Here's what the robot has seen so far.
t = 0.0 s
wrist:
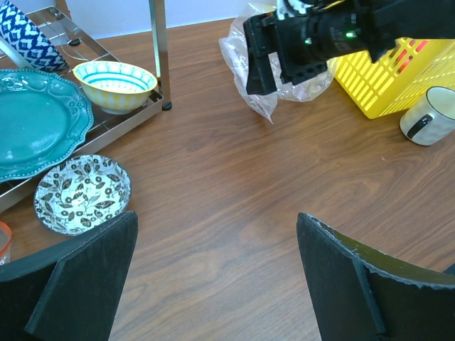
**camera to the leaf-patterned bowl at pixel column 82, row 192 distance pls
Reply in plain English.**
0.397 m or so.

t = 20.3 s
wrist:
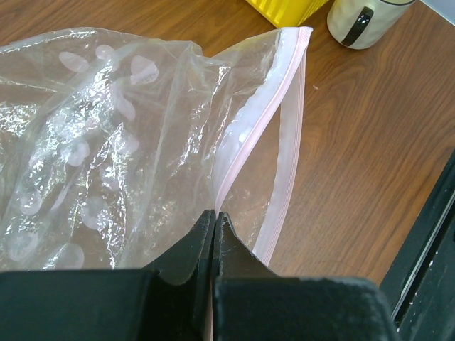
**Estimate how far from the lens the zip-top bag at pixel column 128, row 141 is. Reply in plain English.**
It's about 0.318 m away.

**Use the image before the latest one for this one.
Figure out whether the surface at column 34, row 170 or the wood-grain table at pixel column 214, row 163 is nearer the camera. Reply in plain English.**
I'd say the surface at column 34, row 170.

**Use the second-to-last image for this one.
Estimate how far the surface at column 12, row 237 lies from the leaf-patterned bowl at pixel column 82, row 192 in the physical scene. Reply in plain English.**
Around 0.099 m.

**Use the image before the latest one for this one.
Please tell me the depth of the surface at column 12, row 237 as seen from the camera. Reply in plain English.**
Depth: 0.362 m.

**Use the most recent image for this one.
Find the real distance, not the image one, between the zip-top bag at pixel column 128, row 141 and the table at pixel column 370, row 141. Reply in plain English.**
It comes to 0.307 m.

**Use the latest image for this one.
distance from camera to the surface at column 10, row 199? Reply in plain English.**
0.277 m, roughly.

